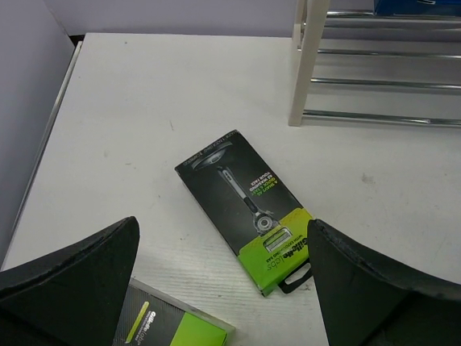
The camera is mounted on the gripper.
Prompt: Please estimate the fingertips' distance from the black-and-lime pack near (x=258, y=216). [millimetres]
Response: 222

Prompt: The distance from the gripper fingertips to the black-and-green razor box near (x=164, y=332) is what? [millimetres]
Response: 189

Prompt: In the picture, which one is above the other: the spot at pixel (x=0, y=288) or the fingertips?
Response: the fingertips

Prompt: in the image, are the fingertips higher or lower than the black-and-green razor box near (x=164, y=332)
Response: higher

